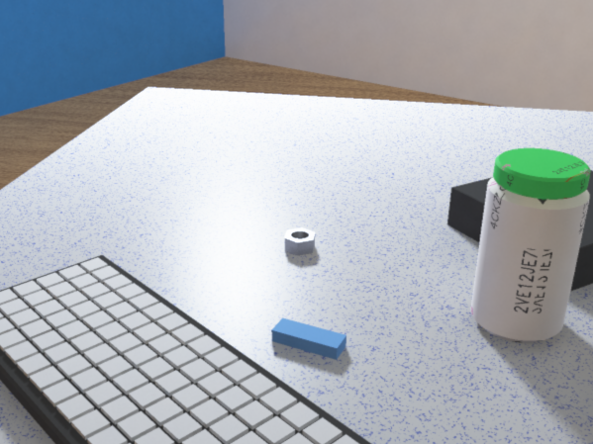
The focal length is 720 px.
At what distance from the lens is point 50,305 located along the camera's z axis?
0.526 metres

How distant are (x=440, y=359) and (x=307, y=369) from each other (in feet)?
0.306

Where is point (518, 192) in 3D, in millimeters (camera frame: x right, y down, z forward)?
(145, -19, 472)

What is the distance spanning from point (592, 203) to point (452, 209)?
12.2 cm

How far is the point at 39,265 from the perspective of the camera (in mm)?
615

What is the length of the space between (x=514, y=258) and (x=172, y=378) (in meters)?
0.241

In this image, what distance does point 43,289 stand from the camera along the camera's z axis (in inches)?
21.72

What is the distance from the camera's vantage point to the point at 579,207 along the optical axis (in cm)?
47.1

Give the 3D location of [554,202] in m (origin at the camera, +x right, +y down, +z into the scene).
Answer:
(0.168, -0.013, 0.467)

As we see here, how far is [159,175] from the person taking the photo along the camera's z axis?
0.805m

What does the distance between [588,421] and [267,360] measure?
0.684 feet

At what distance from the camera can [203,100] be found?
1083 millimetres

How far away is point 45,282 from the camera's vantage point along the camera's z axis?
21.87 inches

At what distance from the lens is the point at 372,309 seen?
0.556m

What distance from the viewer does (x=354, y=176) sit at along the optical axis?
807mm

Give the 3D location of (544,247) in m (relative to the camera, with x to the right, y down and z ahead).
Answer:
(0.165, 0.017, 0.477)

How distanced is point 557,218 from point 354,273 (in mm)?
189

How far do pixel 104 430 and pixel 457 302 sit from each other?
0.293 metres

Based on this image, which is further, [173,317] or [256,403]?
[173,317]
